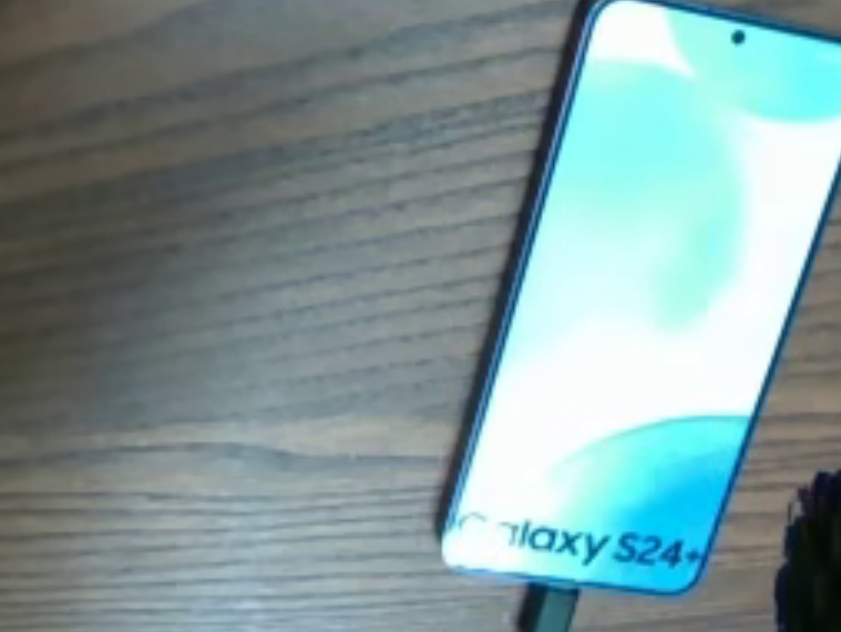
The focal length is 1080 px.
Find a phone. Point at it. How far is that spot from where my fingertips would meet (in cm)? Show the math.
Where the fingertips would meet: at (275, 547), depth: about 9.5 cm
Phone: at (706, 94), depth: about 26.1 cm
Forward = object depth - fingertip depth = 26.1 - 9.5 = 16.6 cm
Right of the fingertips: about 10.3 cm
Down from the fingertips: about -5.1 cm
Total distance = sqrt(forward^2 + right^2 + down^2) = sqrt(16.6^2 + 10.3^2 + (-5.1)^2) = 20.2 cm
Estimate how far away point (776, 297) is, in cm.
27.7
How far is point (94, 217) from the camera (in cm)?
26.4
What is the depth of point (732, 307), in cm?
27.7
